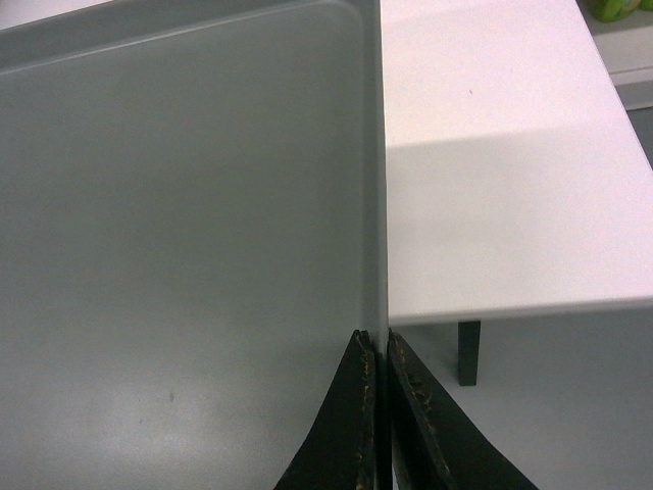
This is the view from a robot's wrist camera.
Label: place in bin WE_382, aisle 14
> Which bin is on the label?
The label says bin WE_382.
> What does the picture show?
A dark two-fingered gripper is at the edge of a large grey tray-like surface, with a white tabletop beside it and a bit of something green in the top corner.
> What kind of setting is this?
Indoors, by a white tabletop
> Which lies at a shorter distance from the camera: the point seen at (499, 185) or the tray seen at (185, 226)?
The tray.
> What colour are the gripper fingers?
The gripper fingers are black.
